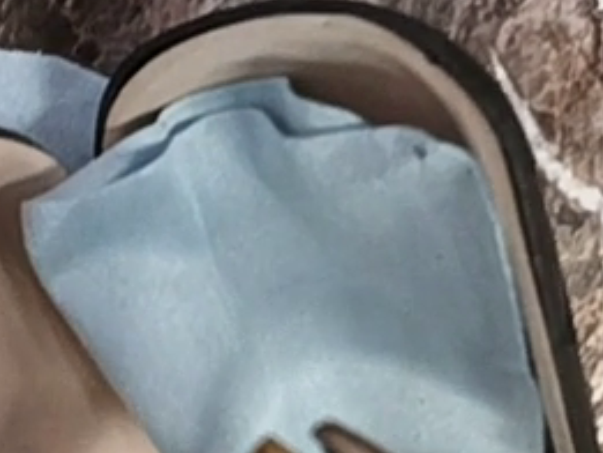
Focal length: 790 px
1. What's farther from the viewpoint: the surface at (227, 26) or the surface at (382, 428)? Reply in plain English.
Measured from the camera, the farther of the surface at (227, 26) and the surface at (382, 428) is the surface at (382, 428).
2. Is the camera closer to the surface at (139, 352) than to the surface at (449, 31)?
Yep.
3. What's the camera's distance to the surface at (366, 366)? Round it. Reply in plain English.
The camera is separated from the surface at (366, 366) by 0.11 m.
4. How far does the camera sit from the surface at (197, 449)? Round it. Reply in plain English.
The distance from the camera to the surface at (197, 449) is 0.12 m.
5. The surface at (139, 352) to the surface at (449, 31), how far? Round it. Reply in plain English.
The segment joining the surface at (139, 352) and the surface at (449, 31) has a length of 0.08 m.
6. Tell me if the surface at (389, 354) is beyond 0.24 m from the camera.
Nope.
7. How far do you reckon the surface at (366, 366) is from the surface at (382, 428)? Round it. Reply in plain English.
Measured in 3D, the distance from the surface at (366, 366) to the surface at (382, 428) is 0.01 m.
